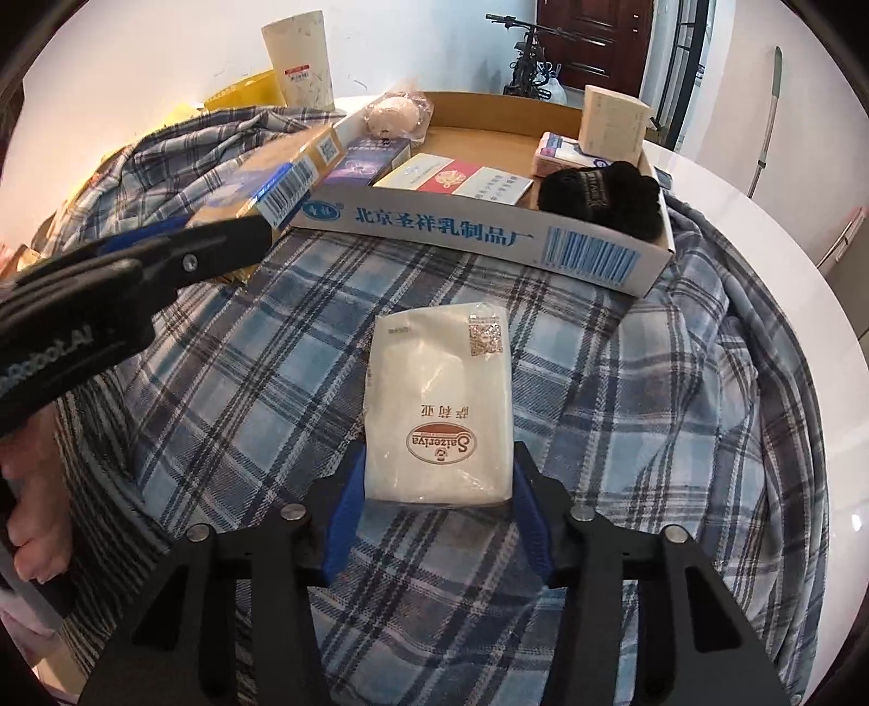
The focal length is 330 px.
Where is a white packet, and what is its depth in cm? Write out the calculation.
Position in the image: (439, 393)
Endpoints: (364, 406), (511, 403)
Size in the image = √((511 − 364)² + (406 − 403)²) = 147 px
Physical size ≈ 5.3 cm
Distance from the camera = focal length × physical size / size in the image = 330 × 5.3 / 147 = 11.9 cm
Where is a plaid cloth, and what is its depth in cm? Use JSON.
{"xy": [671, 405], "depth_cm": 11.0}
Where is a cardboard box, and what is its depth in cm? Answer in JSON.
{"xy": [526, 236], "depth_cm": 15.2}
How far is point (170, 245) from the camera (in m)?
0.068
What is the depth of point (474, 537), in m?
0.110
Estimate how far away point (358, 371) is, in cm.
15.0
